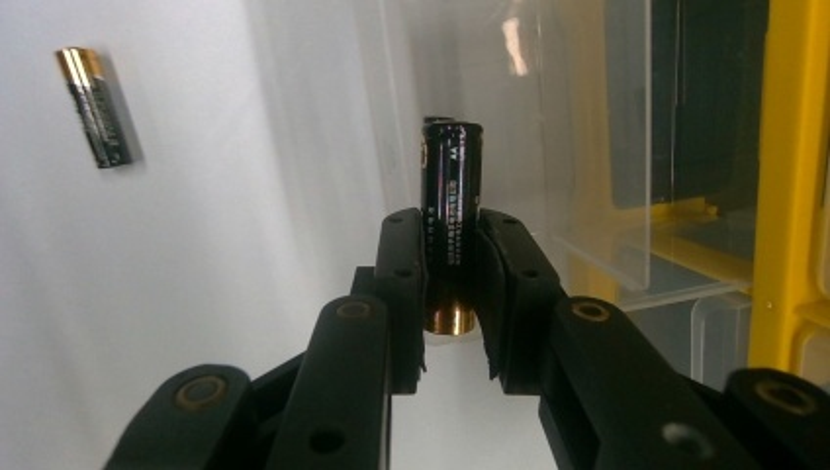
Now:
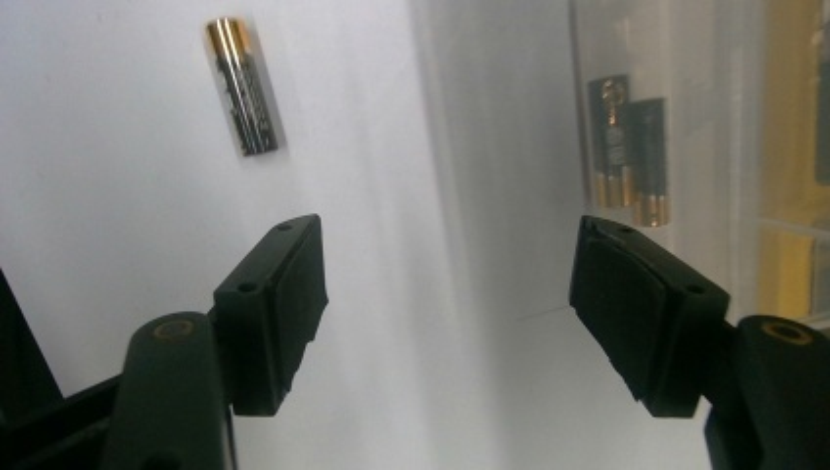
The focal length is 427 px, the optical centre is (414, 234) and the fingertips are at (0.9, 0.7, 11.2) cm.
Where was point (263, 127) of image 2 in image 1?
[112, 144]
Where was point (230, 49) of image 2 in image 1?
[78, 75]
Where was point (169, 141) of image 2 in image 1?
[29, 152]
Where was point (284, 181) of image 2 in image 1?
[143, 190]
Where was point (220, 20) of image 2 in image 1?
[67, 50]
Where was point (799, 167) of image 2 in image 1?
[602, 192]
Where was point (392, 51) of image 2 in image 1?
[238, 78]
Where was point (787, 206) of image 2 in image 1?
[589, 227]
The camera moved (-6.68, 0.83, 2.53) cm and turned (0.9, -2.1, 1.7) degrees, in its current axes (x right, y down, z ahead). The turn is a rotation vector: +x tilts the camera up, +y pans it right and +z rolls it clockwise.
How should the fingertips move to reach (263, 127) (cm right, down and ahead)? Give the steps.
In image 1: (112, 144)
Lens distortion: small
Without the rotation = (112, 144) rotated by (-0.9, 2.1, -1.7) degrees = (133, 162)
Parallax in x = 133 - 263 = -130 px
Pixels from centre = 133 - 414 = -281 px
Depth = (focal length * move right - pixels from centre * move ahead) / parallax = (427 * (-6.68) - (-281) * 2.53) / (-130) = (-2852.36 - (-710.93)) / (-130) = -2141.43 / (-130) = 16.5 cm
Right of the camera = (x - centre x) * depth / focal length = (263 - 414) * 16.5 / 427 = -5.8 cm
Down from the camera = (y - centre y) * depth / focal length = (127 - 234) * 16.5 / 427 = -4.1 cm
From the fingertips = (right, down, depth) - fingertips = (-5.8, -4.1, 16.5) - (0.9, 0.7, 11.2) = (-6.7, -4.8, 5.3) cm
Between the fingers? no
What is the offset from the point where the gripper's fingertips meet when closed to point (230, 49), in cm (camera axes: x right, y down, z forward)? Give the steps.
In image 1: (78, 75)
Lens distortion: small
Without the rotation = (78, 75) rotated by (-0.9, 2.1, -1.7) degrees = (100, 96)
Parallax in x = 100 - 230 = -130 px
Pixels from centre = 100 - 414 = -314 px
Depth = (focal length * move right - pixels from centre * move ahead) / parallax = (427 * (-6.68) - (-314) * 2.53) / (-130) = (-2852.36 - (-794.42)) / (-130) = -2057.94 / (-130) = 15.8 cm
Right of the camera = (x - centre x) * depth / focal length = (230 - 414) * 15.8 / 427 = -6.8 cm
Down from the camera = (y - centre y) * depth / focal length = (49 - 234) * 15.8 / 427 = -6.8 cm
From the fingertips = (right, down, depth) - fingertips = (-6.8, -6.8, 15.8) - (0.9, 0.7, 11.2) = (-7.7, -7.5, 4.6) cm
Between the fingers? no
